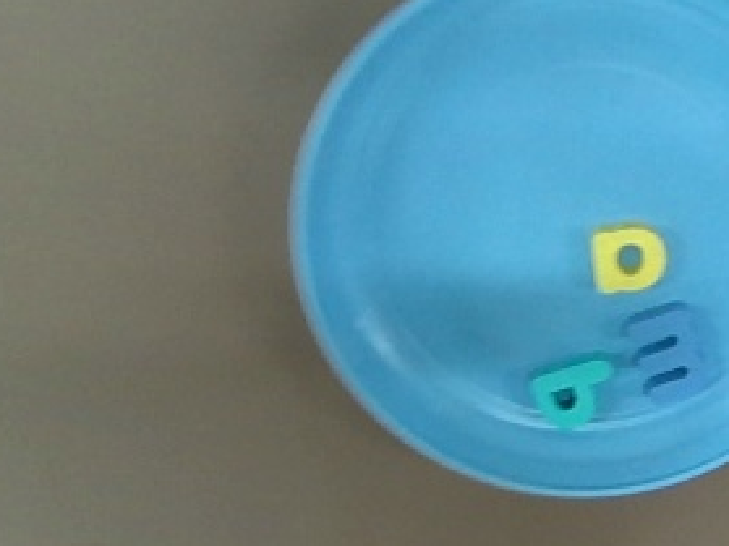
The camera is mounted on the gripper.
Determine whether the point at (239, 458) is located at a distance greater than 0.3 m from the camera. Yes.
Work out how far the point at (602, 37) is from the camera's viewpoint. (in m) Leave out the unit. 0.321
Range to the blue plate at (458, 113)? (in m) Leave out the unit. 0.335
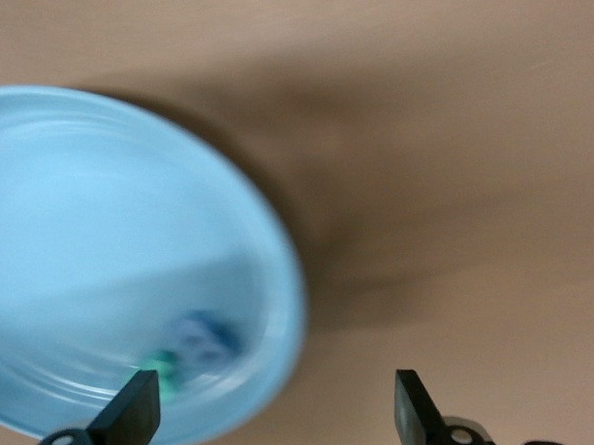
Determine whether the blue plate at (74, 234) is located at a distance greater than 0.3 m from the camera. No.
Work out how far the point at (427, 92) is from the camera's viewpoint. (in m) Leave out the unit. 0.167
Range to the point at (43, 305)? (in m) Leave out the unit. 0.203
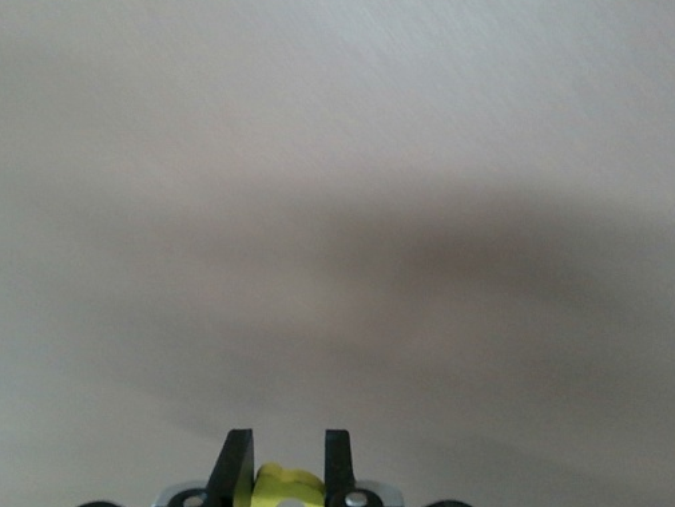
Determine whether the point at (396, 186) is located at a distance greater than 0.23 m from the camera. No.
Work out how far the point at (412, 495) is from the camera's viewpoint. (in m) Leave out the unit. 0.201
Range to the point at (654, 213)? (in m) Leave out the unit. 0.158
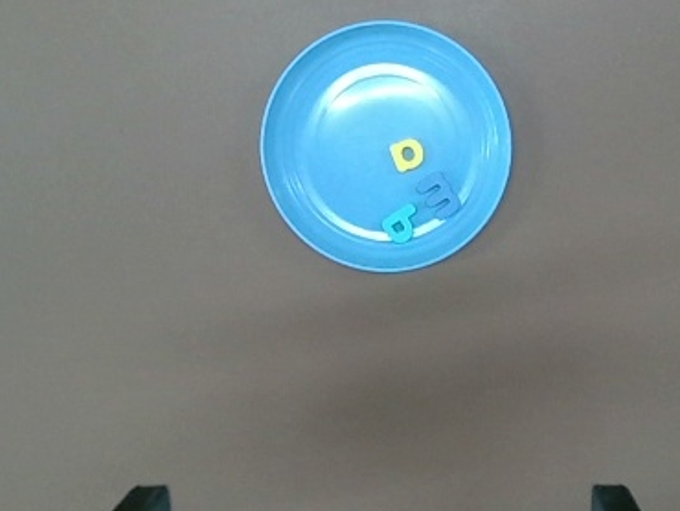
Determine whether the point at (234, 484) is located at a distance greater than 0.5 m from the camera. Yes.
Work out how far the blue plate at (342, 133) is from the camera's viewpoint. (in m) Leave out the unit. 0.575
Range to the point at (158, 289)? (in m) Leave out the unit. 0.622
